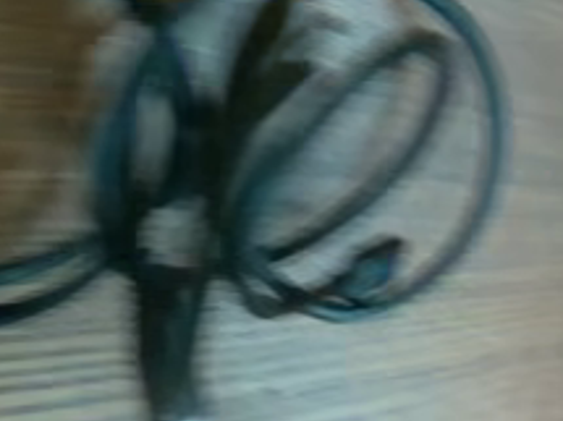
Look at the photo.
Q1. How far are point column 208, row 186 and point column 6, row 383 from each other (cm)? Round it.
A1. About 7 cm, straight-line.

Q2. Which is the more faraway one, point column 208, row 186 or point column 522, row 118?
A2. Point column 522, row 118, it's more distant.

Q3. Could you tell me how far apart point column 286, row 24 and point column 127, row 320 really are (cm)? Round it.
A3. Looks like 9 cm.

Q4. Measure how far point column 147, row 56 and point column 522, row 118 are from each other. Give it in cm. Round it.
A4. 15 cm

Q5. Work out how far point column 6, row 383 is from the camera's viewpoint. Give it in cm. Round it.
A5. That's 21 cm.

